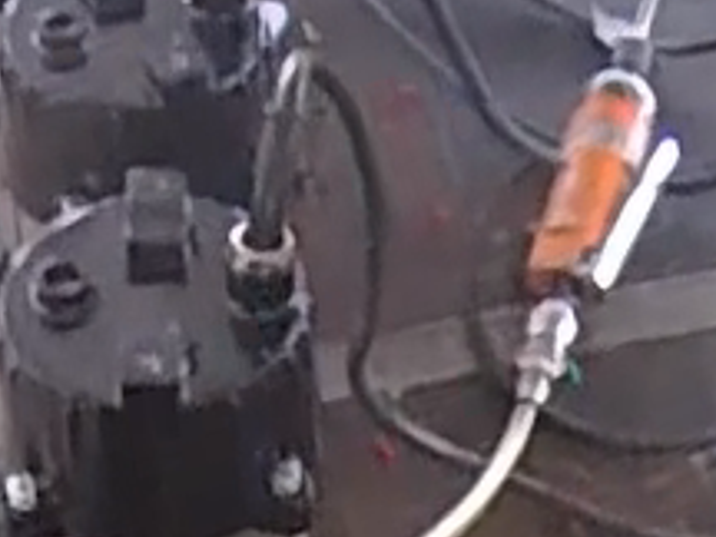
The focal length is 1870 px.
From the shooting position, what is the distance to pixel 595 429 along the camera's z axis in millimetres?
803

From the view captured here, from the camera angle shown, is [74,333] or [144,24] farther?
[144,24]

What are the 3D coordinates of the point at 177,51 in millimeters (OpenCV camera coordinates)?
(-58, -70, 613)

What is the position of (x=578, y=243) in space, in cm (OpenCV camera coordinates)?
(9.9, -1.1, 83.6)

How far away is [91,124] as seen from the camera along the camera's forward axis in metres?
0.611

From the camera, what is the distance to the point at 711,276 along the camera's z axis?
2.844 ft

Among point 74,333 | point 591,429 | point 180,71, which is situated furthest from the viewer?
point 591,429

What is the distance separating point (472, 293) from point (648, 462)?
11.9 centimetres

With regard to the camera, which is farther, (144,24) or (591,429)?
(591,429)

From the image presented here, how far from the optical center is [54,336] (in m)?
0.539

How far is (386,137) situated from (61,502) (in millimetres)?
411

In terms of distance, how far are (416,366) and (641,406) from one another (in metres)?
0.102

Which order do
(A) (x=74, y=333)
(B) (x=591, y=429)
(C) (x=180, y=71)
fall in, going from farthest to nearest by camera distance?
(B) (x=591, y=429) → (C) (x=180, y=71) → (A) (x=74, y=333)

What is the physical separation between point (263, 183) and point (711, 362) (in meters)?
0.354

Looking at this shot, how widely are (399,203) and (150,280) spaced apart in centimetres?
36.5

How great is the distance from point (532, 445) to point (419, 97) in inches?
8.38

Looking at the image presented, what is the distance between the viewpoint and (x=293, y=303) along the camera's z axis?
0.542 meters

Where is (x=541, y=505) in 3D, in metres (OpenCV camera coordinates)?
(0.075, 0.097, 0.763)

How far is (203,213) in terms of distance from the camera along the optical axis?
56.5 centimetres

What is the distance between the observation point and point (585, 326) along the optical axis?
829mm

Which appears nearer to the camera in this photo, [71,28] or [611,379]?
[71,28]

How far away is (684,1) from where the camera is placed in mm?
988

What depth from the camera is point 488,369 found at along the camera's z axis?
0.825 meters
